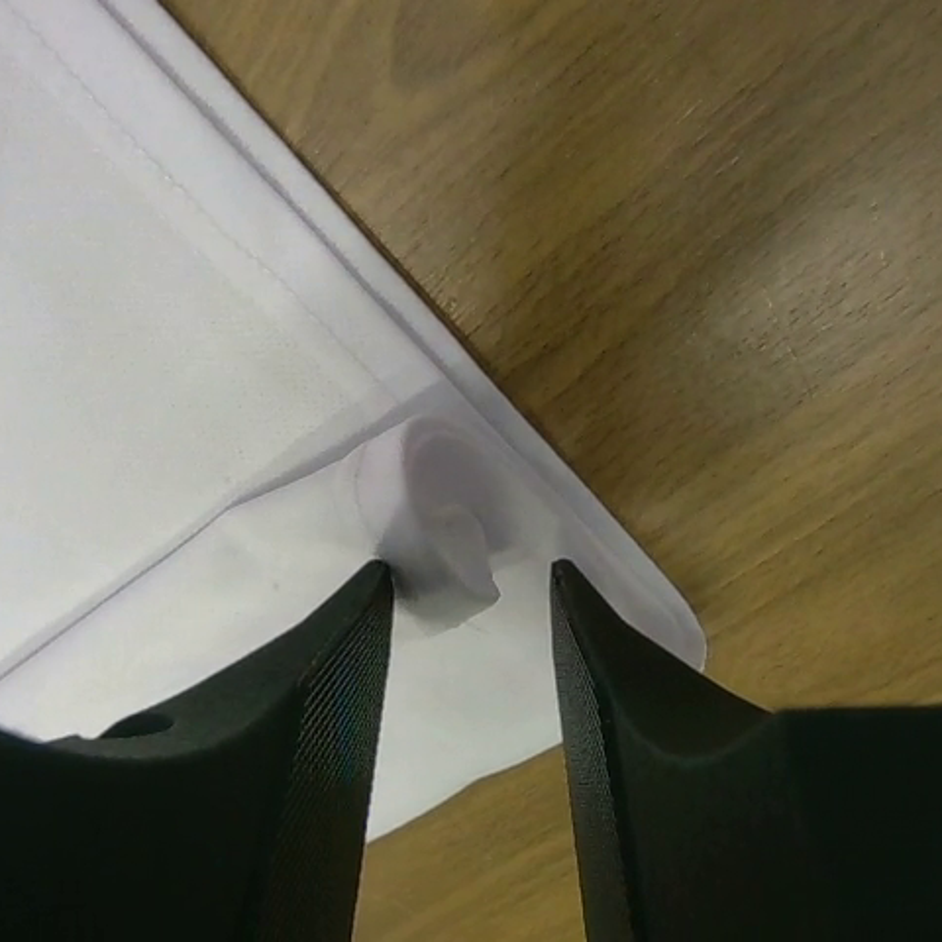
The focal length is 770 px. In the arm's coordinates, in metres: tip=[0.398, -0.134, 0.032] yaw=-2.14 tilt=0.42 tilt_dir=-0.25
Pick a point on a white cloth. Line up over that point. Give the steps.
White cloth: at (444, 521)
Where the gripper would land: (467, 572)
Error right in the picture ~ -0.005 m
Error up in the picture ~ 0.008 m
Picture right, in the arm's axes = (cos(yaw), sin(yaw)) = (cos(-2.14), sin(-2.14)) = (-0.539, -0.842)
Picture up, in the arm's axes = (-sin(yaw), cos(yaw)) = (0.842, -0.539)
Move = error right * picture right + error up * picture up = -0.005 * (-0.539, -0.842) + 0.008 * (0.842, -0.539) = (0.009, 0.000) m
New position = tip + move = (0.398, -0.134) + (0.009, 0.000) = (0.407, -0.134) m
Distance to move = sqrt(0.009**2 + 0.000**2) = 0.009 m
Lined up to begin with (within 0.02 m)? 0.009 < 0.02, so yes
